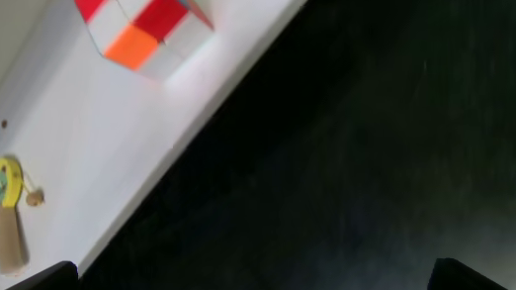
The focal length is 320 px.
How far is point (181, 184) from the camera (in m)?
0.316
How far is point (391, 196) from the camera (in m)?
0.231
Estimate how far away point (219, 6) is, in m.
0.208
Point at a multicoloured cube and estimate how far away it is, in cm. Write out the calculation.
Location: (149, 25)
Edge pixels: (92, 35), (210, 35)
Span in pixels = 210 - 92 = 118 px
True span: about 6.9 cm
Distance from the camera = focal length * true span / span in pixels = 320 * 6.9 / 118 = 18.7 cm
